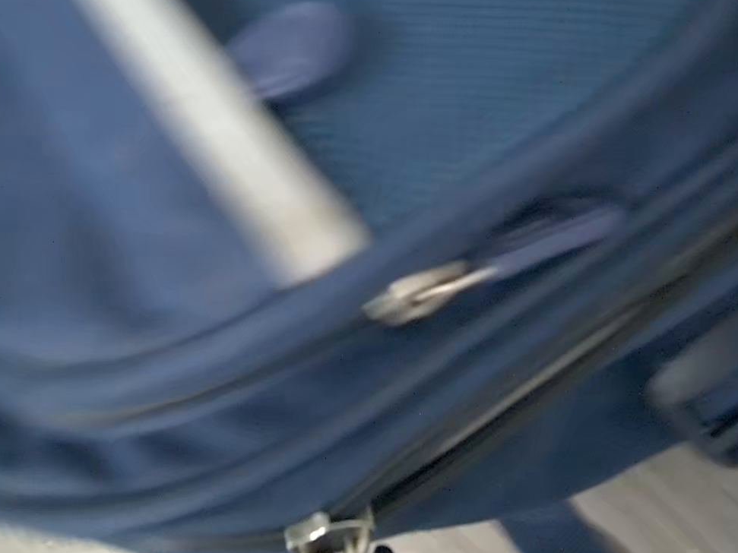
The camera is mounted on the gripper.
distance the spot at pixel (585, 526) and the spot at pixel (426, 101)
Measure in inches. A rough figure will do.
6 in

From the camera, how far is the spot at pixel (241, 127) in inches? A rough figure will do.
3 in

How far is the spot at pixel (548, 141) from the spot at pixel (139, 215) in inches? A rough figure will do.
2 in

